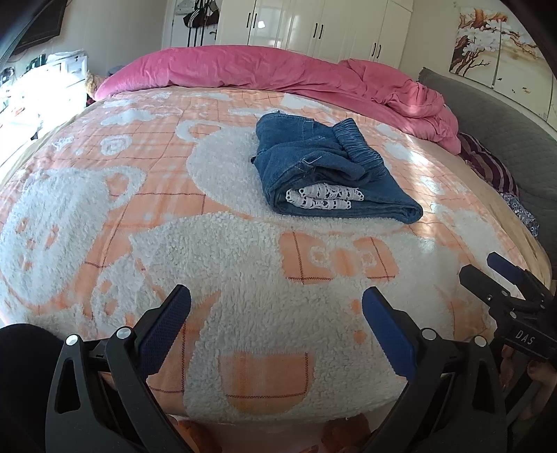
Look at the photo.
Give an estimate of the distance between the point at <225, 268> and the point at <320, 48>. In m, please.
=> 2.893m
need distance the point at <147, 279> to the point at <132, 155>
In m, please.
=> 0.203m
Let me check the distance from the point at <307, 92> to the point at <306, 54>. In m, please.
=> 2.037m
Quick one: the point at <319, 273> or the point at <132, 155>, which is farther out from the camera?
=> the point at <132, 155>
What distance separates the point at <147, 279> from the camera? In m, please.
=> 0.124m
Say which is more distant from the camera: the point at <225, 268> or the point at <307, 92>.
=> the point at <307, 92>
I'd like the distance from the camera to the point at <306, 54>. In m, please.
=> 1.948m
